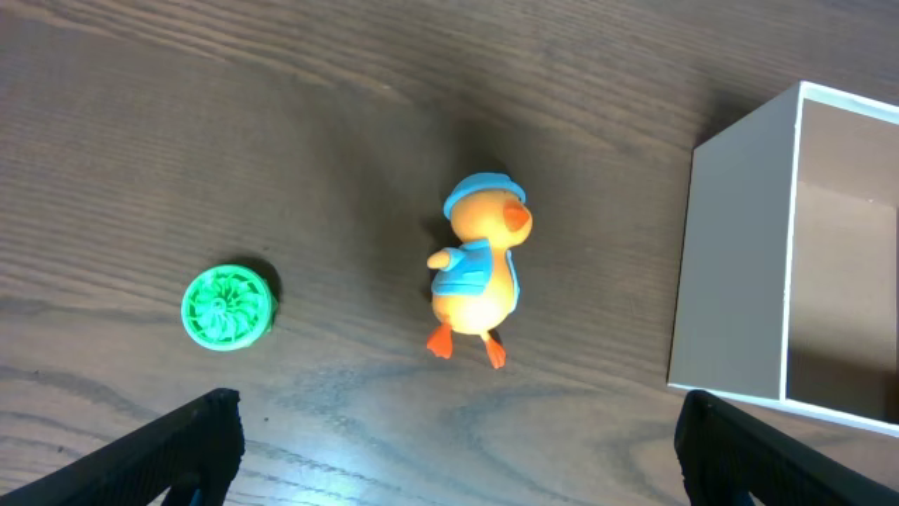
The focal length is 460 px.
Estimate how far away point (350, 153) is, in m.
0.329
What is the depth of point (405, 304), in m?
0.313
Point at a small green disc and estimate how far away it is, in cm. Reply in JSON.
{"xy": [229, 304], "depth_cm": 27.5}
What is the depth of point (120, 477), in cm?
6.4
